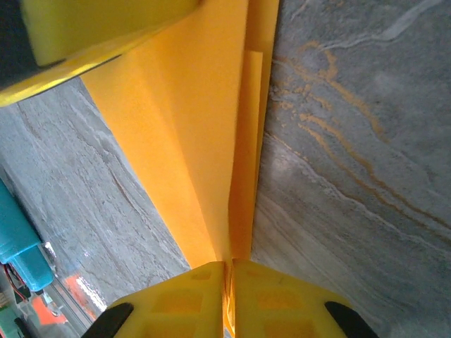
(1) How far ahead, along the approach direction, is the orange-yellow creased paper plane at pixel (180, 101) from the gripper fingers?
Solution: 1.4cm.
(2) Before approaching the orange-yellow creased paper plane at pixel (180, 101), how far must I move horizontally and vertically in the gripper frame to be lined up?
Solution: 1.5cm to the left, 5.5cm up.
